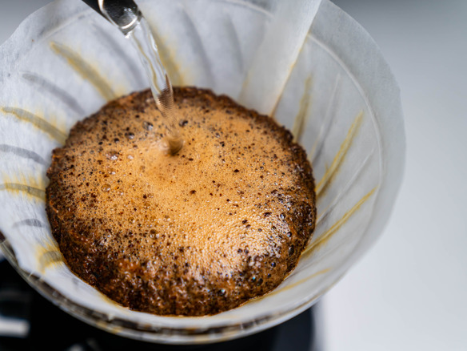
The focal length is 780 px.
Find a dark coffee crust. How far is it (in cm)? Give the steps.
Location: (157, 244)
Endpoints: (46, 200), (315, 212)
Span in the image = √((315 - 46)² + (212 - 200)²) = 269 px
Real span ≈ 7.0 cm
Distance from the camera = focal length · real span / span in the image = 780 · 7.0 / 269 = 20.3 cm
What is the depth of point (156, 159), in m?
0.215
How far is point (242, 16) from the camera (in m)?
0.219
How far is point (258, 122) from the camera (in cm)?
22.5
